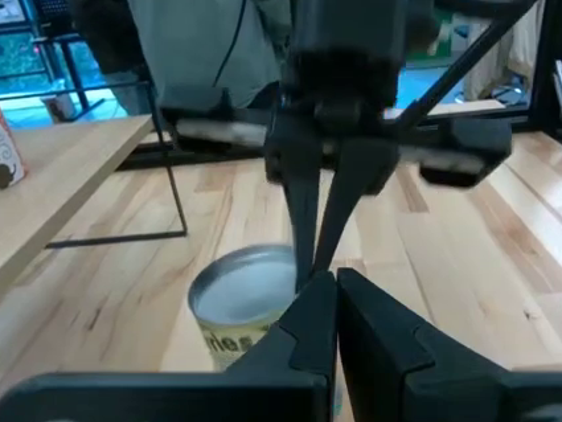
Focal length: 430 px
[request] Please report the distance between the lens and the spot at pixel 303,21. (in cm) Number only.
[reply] 19.1
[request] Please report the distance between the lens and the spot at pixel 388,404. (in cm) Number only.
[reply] 6.6
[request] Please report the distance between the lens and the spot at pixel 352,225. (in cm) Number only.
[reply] 48.7
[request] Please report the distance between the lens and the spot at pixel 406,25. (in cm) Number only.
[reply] 18.3
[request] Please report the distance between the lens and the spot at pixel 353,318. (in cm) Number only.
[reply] 8.3
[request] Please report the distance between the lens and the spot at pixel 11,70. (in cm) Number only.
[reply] 366.7
